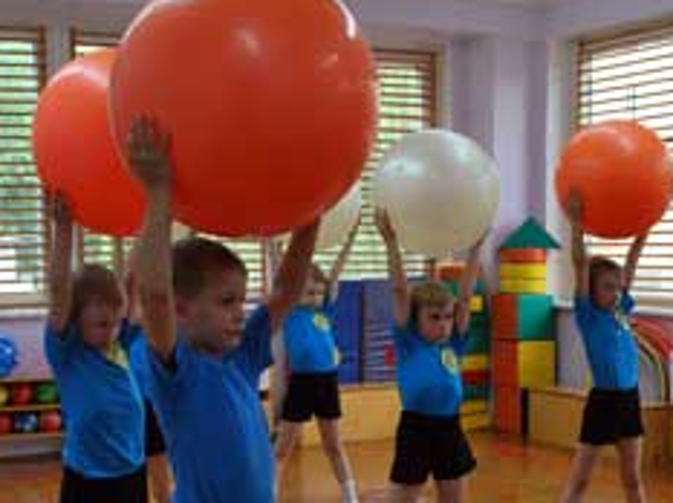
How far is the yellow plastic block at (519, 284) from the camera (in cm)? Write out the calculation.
Edges: (498, 285), (547, 285)
True span ≈ 37.2 cm
Apparent span = 547 − 498 = 49 px
Focal length ≈ 1250 px
Distance from the camera = focal length × true span ÷ apparent span = 1250 × 37.2 ÷ 49 = 949.0 cm
